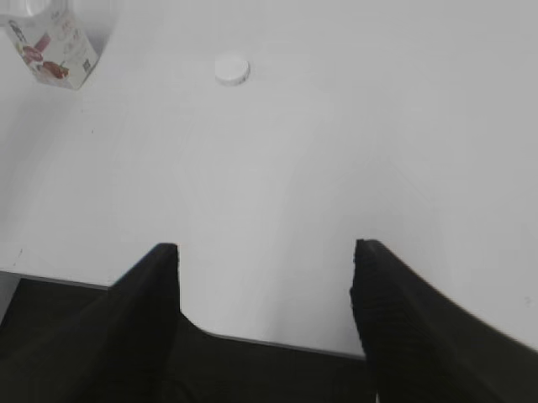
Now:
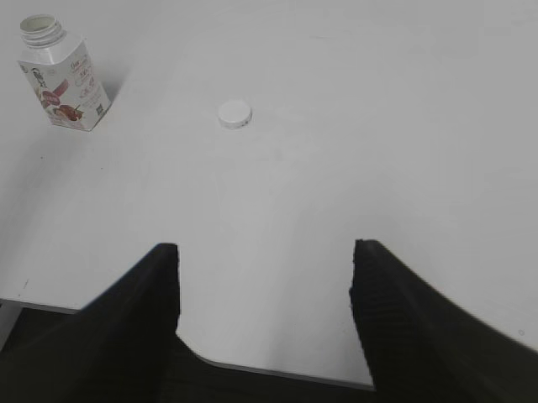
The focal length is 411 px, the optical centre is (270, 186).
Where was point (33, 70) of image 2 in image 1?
[10, 23]
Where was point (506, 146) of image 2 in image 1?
[522, 106]
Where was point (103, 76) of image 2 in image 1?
[88, 26]
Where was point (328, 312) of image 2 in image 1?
[328, 284]
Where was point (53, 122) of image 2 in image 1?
[38, 80]
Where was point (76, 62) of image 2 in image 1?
[57, 13]
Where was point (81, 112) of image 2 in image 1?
[66, 69]
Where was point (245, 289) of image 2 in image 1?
[244, 260]
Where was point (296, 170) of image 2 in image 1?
[297, 133]
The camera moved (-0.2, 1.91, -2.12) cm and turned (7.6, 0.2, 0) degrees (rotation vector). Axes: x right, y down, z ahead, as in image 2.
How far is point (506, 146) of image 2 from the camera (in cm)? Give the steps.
Same point in image 1: (522, 106)
Lens distortion: small
Without the rotation = (522, 106) rotated by (-7.6, -0.2, 0) degrees = (516, 162)
Disparity in y = 162 - 146 = 16 px
Pixels from centre = 162 - 186 = -24 px
Depth = (focal length * move down - pixels from centre * move ahead) / disparity = (411 * 1.91 - (-24) * (-2.12)) / 16 = (785.01 - 50.88) / 16 = 734.13 / 16 = 45.9 cm
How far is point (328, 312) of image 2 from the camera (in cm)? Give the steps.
Same point in image 1: (328, 284)
Lens distortion: small
Without the rotation = (328, 284) rotated by (-7.6, -0.2, 0) degrees = (329, 344)
Disparity in y = 344 - 312 = 32 px
Pixels from centre = 344 - 186 = 158 px
Depth = (focal length * move down - pixels from centre * move ahead) / disparity = (411 * 1.91 - 158 * (-2.12)) / 32 = (785.01 - (-334.96)) / 32 = 1119.97 / 32 = 35.0 cm
